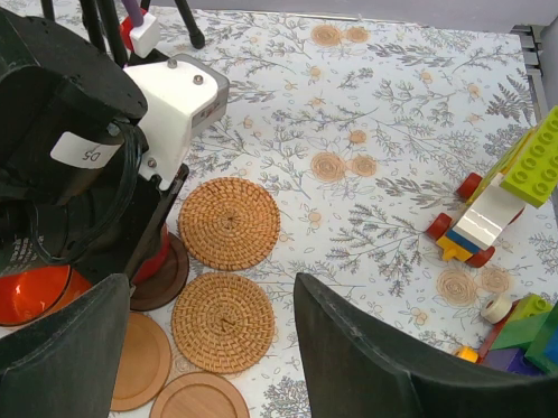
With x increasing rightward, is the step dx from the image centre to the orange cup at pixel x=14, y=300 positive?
No.
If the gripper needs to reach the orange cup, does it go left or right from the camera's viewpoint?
Left.
